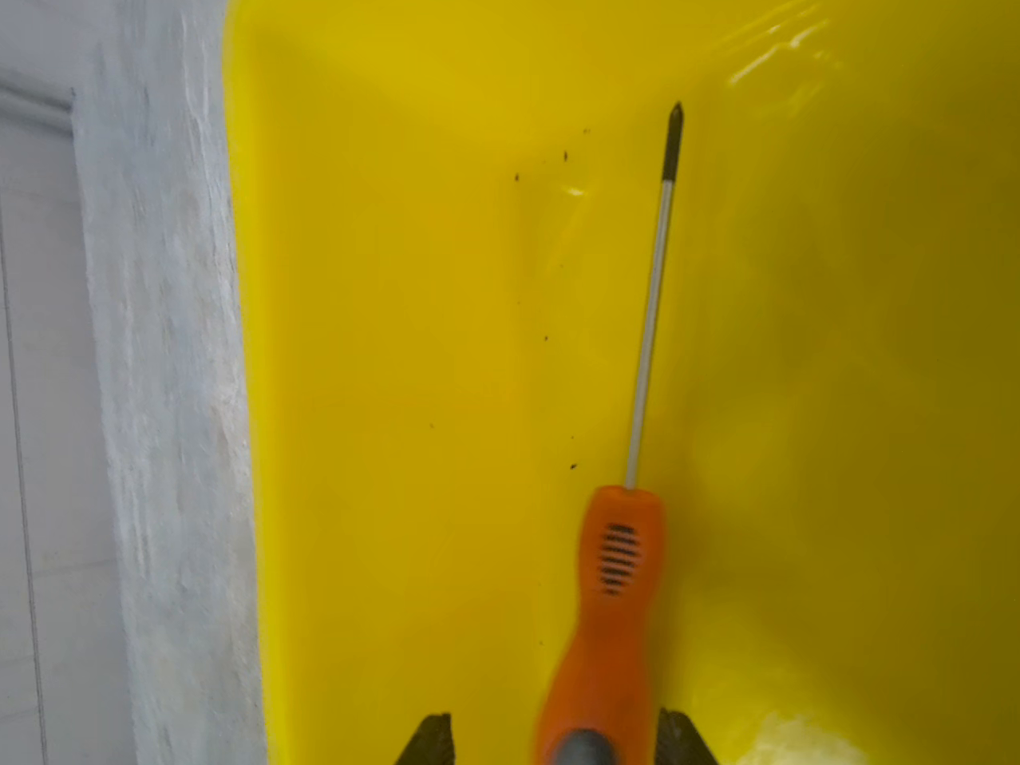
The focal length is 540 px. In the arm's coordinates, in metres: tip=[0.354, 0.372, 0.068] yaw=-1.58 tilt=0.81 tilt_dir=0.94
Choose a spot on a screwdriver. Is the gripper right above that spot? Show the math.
Screwdriver: pixel (606, 628)
Going straight down, the gripper lands at: (684, 641)
Gap right in the image ≈ -0.010 m
Gap up in the image ≈ 0.006 m
Image right, in the arm's axes = (cos(yaw), sin(yaw)) = (cos(-1.58), sin(-1.58)) = (-0.009, -1.000)
Image up, in the arm's axes = (-sin(yaw), cos(yaw)) = (1.000, -0.009)
Move = gap right * image right + gap up * image up = -0.010 * (-0.009, -1.000) + 0.006 * (1.000, -0.009) = (0.006, 0.010) m
Goal = tip + move = (0.354, 0.372) + (0.006, 0.010) = (0.360, 0.382) m
Distance to move = sqrt(0.006^2 + 0.010^2) = 0.012 m
Lined up (within 0.02 m)? 0.012 < 0.02, so yes
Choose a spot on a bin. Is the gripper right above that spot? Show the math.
Bin: pixel (396, 252)
Going straight down, the gripper lands at: (684, 641)
Gap right in the image ≈ -0.049 m
Gap up in the image ≈ 0.088 m
Image right, in the arm's axes = (cos(yaw), sin(yaw)) = (cos(-1.58), sin(-1.58)) = (-0.009, -1.000)
Image up, in the arm's axes = (-sin(yaw), cos(yaw)) = (1.000, -0.009)
Move = gap right * image right + gap up * image up = -0.049 * (-0.009, -1.000) + 0.088 * (1.000, -0.009) = (0.088, 0.048) m
Goal = tip + move = (0.354, 0.372) + (0.088, 0.048) = (0.442, 0.420) m
Distance to move = sqrt(0.088^2 + 0.048^2) = 0.100 m
Lined up (within 0.02 m)? 0.100 >= 0.02, so no
